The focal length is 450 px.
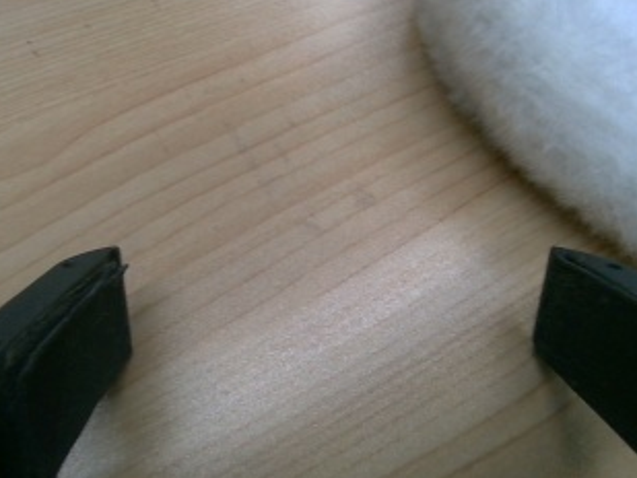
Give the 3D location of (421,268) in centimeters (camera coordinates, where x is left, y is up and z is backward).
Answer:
(-2.7, -0.8, -12.0)

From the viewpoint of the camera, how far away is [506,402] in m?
0.108

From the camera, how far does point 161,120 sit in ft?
0.416

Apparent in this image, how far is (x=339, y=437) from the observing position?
0.331ft

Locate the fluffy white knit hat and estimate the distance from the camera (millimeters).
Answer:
(598, 108), 132 millimeters

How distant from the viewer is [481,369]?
0.110 metres

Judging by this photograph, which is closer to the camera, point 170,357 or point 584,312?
point 584,312

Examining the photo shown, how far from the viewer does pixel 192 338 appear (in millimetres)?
107

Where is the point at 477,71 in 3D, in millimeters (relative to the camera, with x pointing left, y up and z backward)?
(-48, 51, -140)

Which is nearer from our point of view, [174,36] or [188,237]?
[188,237]

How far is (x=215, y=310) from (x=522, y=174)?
96 mm

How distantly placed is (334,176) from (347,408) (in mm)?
63

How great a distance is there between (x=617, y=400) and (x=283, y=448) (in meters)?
0.064

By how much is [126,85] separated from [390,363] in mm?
110

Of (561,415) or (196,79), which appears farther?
(196,79)

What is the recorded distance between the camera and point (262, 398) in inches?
4.05

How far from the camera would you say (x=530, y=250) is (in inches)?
4.94

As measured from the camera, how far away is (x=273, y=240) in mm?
119
